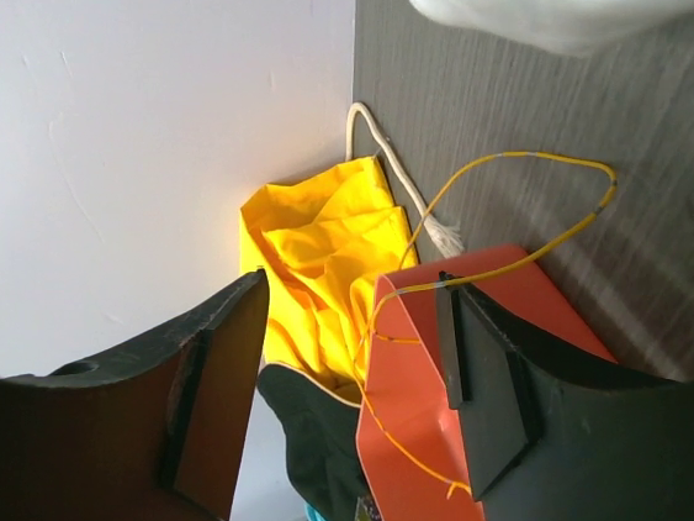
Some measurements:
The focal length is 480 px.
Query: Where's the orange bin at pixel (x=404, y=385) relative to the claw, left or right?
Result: Right
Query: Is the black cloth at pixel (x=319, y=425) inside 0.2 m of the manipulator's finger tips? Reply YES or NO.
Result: NO
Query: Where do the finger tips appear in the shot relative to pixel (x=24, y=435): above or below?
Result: Above
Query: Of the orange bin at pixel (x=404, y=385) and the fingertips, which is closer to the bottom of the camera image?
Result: The orange bin at pixel (x=404, y=385)
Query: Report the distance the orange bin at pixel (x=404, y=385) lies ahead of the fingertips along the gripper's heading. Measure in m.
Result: About 0.021 m
